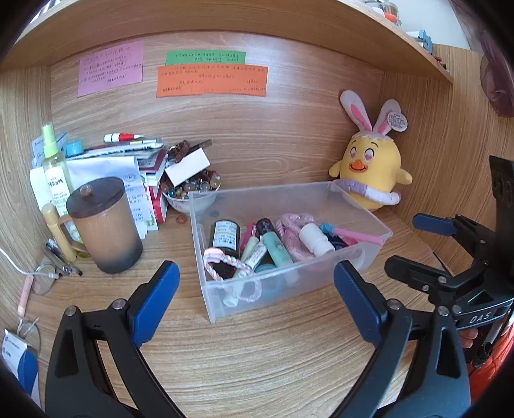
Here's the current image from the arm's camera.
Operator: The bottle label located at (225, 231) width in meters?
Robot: Approximately 0.028 metres.
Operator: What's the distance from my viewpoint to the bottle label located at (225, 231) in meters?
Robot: Approximately 0.245 metres.
